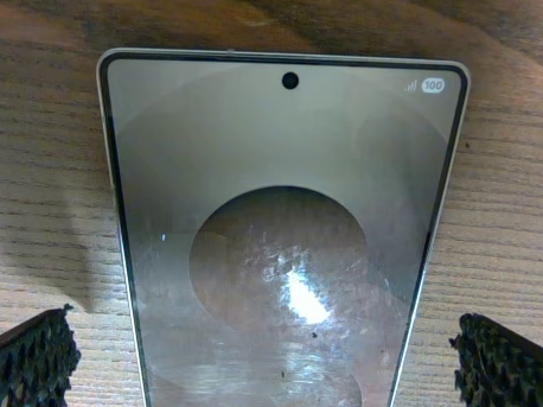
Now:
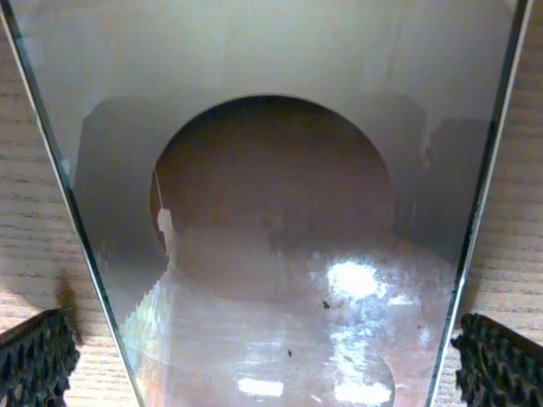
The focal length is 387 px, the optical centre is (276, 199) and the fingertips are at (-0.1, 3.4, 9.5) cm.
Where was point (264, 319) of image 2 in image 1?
[265, 346]
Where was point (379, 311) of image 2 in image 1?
[354, 339]
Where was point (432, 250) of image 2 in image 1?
[393, 294]
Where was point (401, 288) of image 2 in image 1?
[370, 322]
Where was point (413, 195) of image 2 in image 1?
[381, 254]
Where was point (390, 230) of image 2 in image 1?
[365, 278]
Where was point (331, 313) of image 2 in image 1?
[317, 341]
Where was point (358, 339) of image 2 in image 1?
[336, 362]
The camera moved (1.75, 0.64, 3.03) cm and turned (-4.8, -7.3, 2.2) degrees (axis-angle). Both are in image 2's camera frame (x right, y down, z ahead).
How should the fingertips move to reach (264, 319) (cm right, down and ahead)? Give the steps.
In image 1: (265, 346)
Lens distortion: small
With the camera's turn undone = (265, 346) rotated by (4.8, 7.3, -2.2) degrees = (319, 310)
Shift in x = 319 - 264 = 55 px
Pixels from centre = 319 - 276 = 43 px
Depth = (focal length * move right - pixels from centre * move ahead) / shift = (387 * 1.75 - 43 * 3.03) / 55 = (677.25 - 130.29) / 55 = 546.96 / 55 = 9.9 cm
Right of the camera = (x - centre x) * depth / focal length = (264 - 276) * 9.9 / 387 = -0.3 cm
Down from the camera = (y - centre y) * depth / focal length = (319 - 199) * 9.9 / 387 = 3.1 cm
From the fingertips = (right, down, depth) - fingertips = (-0.3, 3.1, 9.9) - (-0.1, 3.4, 9.5) = (-0.2, -0.3, 0.4) cm
Between the fingers? maybe
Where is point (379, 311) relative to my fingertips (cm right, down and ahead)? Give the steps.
In image 1: (354, 339)
Lens distortion: small
With the camera's turn undone = (354, 339) rotated by (4.8, 7.3, -2.2) degrees = (409, 303)
Shift in x = 409 - 379 = 30 px
Pixels from centre = 409 - 276 = 133 px
Depth = (focal length * move right - pixels from centre * move ahead) / shift = (387 * 1.75 - 133 * 3.03) / 30 = (677.25 - 402.99) / 30 = 274.26 / 30 = 9.1 cm
Right of the camera = (x - centre x) * depth / focal length = (379 - 276) * 9.1 / 387 = 2.4 cm
Down from the camera = (y - centre y) * depth / focal length = (311 - 199) * 9.1 / 387 = 2.6 cm
From the fingertips = (right, down, depth) - fingertips = (2.4, 2.6, 9.1) - (-0.1, 3.4, 9.5) = (2.5, -0.8, -0.4) cm
Between the fingers? maybe
